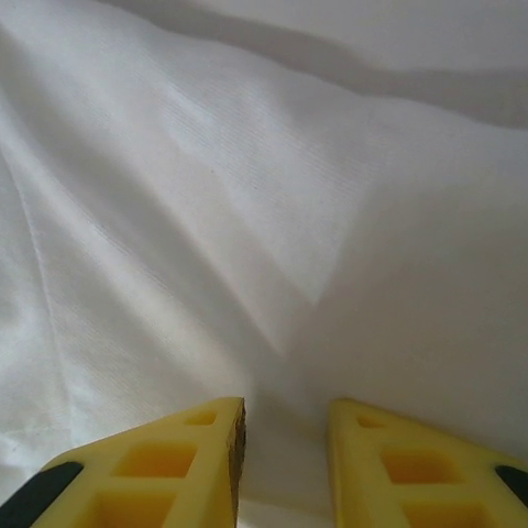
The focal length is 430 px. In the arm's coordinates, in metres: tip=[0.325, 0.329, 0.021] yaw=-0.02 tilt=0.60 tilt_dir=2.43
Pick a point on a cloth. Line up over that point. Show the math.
Cloth: at (179, 220)
Spot straight below the gripper: (287, 418)
Error right in the picture ≈ -0.024 m
Error up in the picture ≈ 0.043 m
Picture right, in the arm's axes = (cos(yaw), sin(yaw)) = (cos(-0.02), sin(-0.02)) = (1.000, -0.020)
Picture up, in the arm's axes = (-sin(yaw), cos(yaw)) = (0.020, 1.000)
Move = error right × picture right + error up × picture up = -0.024 × (1.000, -0.020) + 0.043 × (0.020, 1.000) = (-0.023, 0.043) m
New position = tip + move = (0.325, 0.329) + (-0.023, 0.043) = (0.302, 0.372) m
Length of the move = √((-0.023)² + 0.043²) = 0.049 m
Already lined up (within 0.02 m)? 0.049 ≥ 0.02, so no
